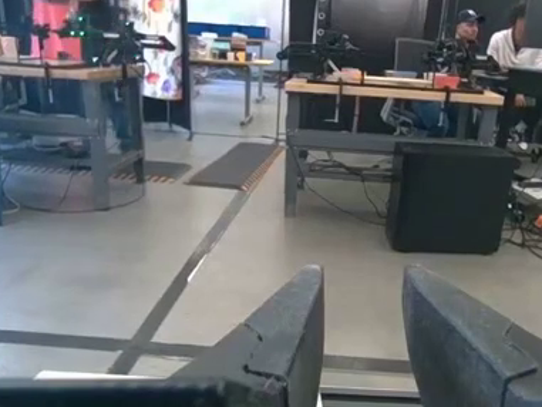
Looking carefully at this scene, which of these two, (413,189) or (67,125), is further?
(67,125)

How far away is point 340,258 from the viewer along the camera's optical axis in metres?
2.249

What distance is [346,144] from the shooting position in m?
2.553

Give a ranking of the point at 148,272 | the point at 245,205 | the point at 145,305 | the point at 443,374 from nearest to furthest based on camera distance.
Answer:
1. the point at 443,374
2. the point at 145,305
3. the point at 148,272
4. the point at 245,205

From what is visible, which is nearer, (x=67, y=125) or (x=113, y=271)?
(x=113, y=271)

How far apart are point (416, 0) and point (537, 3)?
131.9cm

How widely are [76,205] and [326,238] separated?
150.4 centimetres

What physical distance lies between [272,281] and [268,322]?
201.7 cm

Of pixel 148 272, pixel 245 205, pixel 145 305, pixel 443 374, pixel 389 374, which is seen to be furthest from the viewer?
pixel 245 205

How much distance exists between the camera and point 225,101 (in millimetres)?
4405

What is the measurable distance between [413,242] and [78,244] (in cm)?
169.6

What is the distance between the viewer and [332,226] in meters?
2.605

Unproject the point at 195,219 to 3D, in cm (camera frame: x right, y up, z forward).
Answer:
(-42.7, -9.5, 273.2)

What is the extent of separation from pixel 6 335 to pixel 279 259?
1123 millimetres

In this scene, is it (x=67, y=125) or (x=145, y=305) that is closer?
(x=145, y=305)

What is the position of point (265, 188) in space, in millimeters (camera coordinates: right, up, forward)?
(-31, 104, 3250)

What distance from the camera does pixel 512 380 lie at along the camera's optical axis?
55 mm

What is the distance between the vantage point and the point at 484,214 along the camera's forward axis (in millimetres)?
2266

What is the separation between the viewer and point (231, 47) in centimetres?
373.7

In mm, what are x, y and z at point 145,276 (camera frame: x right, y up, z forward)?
(-546, -324, 2110)

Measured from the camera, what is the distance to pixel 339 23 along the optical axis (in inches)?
127.01

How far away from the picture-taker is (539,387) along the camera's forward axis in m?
0.052

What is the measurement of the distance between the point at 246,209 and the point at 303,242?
571 mm
